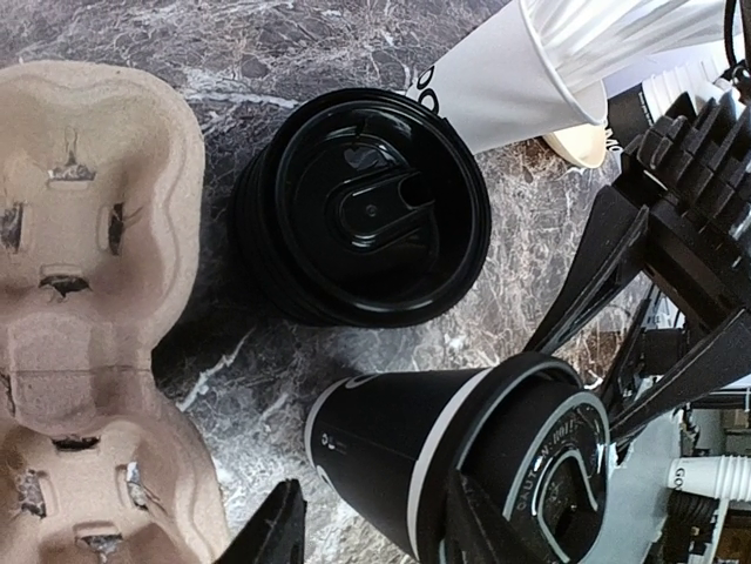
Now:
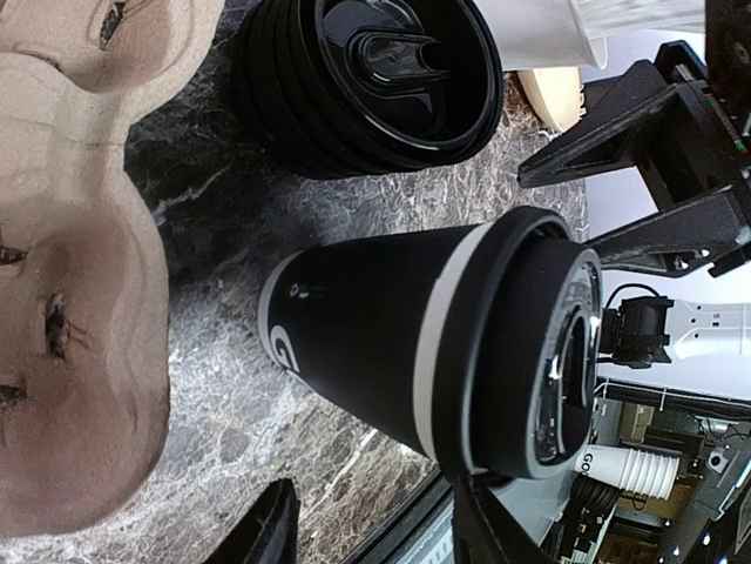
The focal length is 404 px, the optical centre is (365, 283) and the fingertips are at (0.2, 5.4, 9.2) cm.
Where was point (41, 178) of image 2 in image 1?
[95, 409]
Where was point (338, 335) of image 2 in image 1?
[361, 483]
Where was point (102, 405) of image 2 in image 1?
[181, 548]
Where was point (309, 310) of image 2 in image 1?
[337, 460]
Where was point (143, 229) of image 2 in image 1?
[183, 432]
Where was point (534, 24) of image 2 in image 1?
[508, 113]
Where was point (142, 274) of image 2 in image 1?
[191, 463]
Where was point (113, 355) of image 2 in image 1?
[182, 521]
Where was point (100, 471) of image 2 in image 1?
out of view
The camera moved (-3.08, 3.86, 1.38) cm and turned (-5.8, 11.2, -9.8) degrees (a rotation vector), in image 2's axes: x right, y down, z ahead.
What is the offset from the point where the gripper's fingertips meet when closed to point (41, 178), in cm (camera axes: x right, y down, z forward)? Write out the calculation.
Match in image 1: (95, 409)
Lens distortion: too large to triangulate
Depth ≈ 7.3 cm
Right of the camera ≈ -7.8 cm
Down from the camera ≈ -2.5 cm
Offset = (right, down, depth) - fingertips = (-7.8, -2.5, 7.3) - (0.2, 5.4, 9.2) = (-8.0, -7.9, -1.9) cm
If I closed now, would that point be between the fingertips? no
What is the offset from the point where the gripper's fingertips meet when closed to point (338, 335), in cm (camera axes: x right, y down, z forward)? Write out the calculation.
Match in image 1: (361, 483)
Lens distortion: too large to triangulate
Depth ≈ 12.1 cm
Right of the camera = (x - centre x) × depth / focal length = (338 - 365) × 12.1 / 404 = -0.8 cm
Down from the camera = (y - centre y) × depth / focal length = (335 - 283) × 12.1 / 404 = 1.6 cm
Offset = (right, down, depth) - fingertips = (-0.8, 1.6, 12.1) - (0.2, 5.4, 9.2) = (-1.0, -3.8, 2.9) cm
If I closed now, would that point be between the fingertips? no
